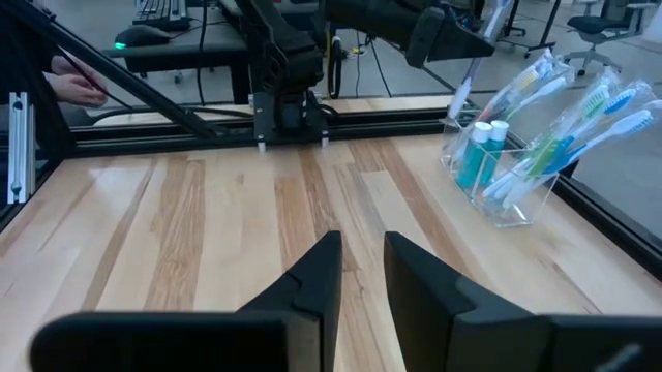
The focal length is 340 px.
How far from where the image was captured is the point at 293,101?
1.794ft

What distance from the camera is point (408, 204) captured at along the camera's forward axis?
459mm

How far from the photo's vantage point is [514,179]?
0.41 meters

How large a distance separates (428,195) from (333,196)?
0.444ft

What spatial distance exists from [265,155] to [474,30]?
0.34 m

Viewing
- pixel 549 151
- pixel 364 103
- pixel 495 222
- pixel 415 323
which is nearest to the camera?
pixel 415 323

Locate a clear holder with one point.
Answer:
(505, 198)

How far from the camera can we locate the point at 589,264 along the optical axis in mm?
380

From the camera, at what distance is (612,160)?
2385mm

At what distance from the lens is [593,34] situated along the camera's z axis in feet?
11.75

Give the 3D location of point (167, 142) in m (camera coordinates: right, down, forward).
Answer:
(-0.268, -0.073, 0.544)

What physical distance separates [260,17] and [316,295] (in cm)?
53.1

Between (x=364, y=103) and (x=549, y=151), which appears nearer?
(x=549, y=151)

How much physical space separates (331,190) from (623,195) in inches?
93.23

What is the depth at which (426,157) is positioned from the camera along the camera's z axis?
1.841 feet

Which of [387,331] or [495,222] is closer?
[387,331]

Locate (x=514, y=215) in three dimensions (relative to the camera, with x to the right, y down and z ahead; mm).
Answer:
(243, 38, 443)

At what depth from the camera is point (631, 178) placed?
2.20 m
